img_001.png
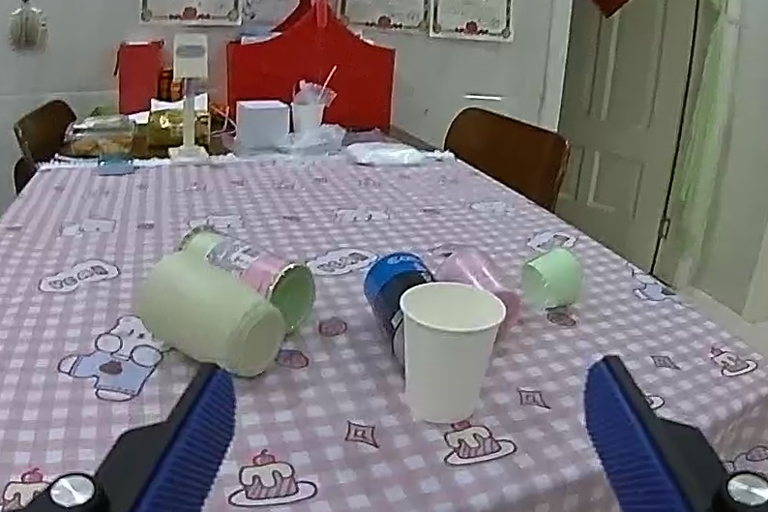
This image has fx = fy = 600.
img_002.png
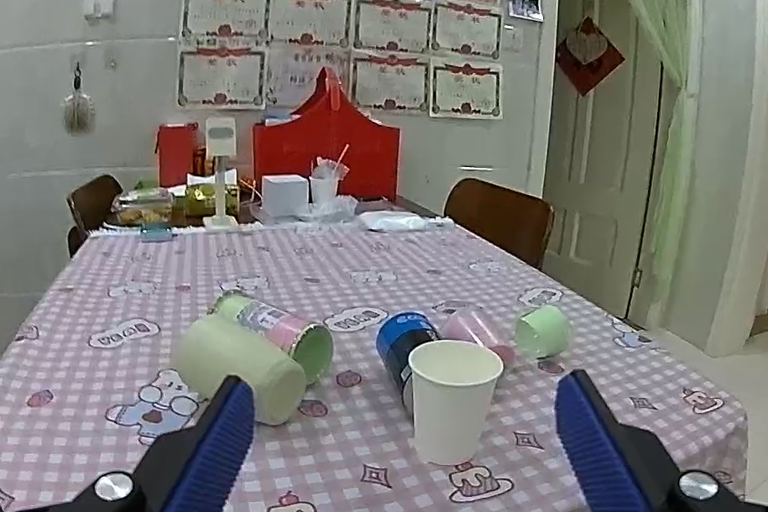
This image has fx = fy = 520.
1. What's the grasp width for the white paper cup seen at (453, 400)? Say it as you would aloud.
six centimetres
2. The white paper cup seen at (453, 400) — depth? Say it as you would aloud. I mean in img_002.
thirty-seven centimetres
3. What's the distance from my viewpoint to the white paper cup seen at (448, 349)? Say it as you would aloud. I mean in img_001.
thirty-nine centimetres
